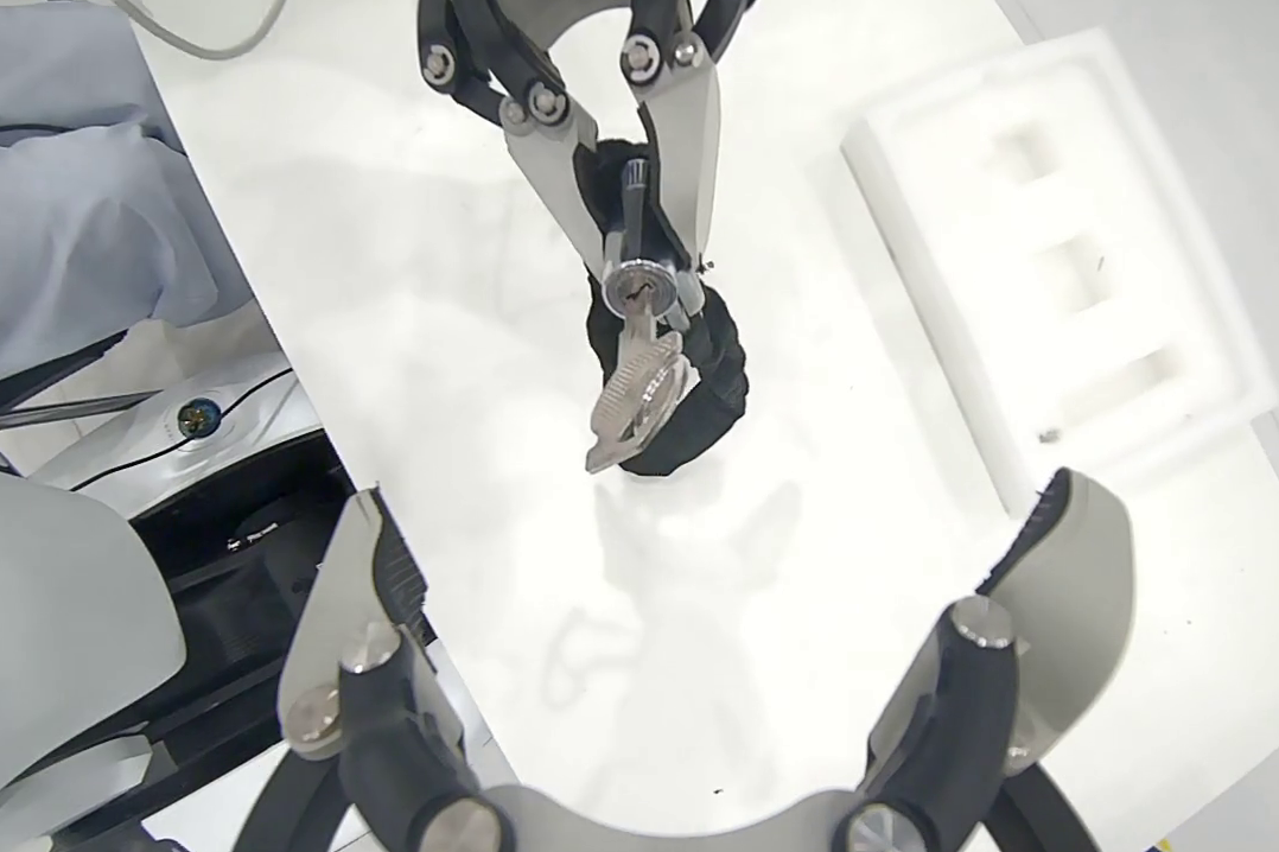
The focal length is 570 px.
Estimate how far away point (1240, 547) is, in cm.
41.5
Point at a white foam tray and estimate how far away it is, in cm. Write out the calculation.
Position in the image: (1060, 260)
Endpoints: (969, 65), (1153, 470)
Apparent span = sqrt((1153 - 969)**2 + (470 - 65)**2) = 445 px
True span ~ 31.7 cm
Depth = focal length * true span / apparent span = 570 * 31.7 / 445 = 40.6 cm
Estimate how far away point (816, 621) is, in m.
0.399
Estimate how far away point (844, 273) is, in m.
0.414
